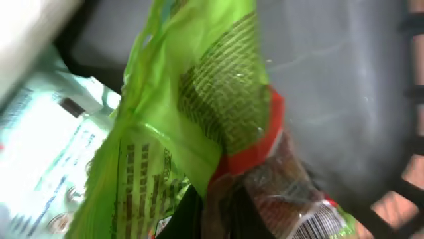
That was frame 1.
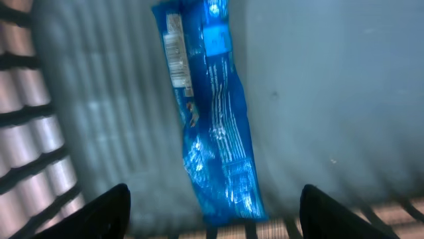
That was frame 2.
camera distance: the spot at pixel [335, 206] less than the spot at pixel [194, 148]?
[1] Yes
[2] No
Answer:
[1]
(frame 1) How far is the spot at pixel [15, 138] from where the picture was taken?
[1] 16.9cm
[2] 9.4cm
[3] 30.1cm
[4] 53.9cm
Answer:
[2]
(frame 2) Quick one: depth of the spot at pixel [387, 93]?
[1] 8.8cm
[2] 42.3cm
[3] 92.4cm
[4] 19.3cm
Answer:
[4]
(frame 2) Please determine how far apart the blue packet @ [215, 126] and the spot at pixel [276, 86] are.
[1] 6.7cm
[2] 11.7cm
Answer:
[1]
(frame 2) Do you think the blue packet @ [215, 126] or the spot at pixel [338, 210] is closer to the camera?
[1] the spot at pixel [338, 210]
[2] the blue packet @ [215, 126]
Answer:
[1]
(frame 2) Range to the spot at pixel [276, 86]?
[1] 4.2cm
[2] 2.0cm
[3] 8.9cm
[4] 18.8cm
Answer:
[4]
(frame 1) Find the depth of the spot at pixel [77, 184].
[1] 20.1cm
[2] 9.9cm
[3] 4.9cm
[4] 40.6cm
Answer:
[2]
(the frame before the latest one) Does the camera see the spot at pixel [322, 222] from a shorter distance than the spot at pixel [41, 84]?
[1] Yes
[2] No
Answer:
[2]
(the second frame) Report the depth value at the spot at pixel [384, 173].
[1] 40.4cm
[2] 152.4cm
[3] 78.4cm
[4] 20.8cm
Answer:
[4]
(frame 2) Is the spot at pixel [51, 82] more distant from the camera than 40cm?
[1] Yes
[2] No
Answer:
[2]
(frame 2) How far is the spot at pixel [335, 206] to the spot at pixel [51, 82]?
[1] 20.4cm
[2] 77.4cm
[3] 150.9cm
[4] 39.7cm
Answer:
[1]
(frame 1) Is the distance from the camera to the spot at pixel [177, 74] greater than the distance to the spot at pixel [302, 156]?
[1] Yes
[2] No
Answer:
[2]
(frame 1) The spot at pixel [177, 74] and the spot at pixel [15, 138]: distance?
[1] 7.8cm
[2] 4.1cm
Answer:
[1]
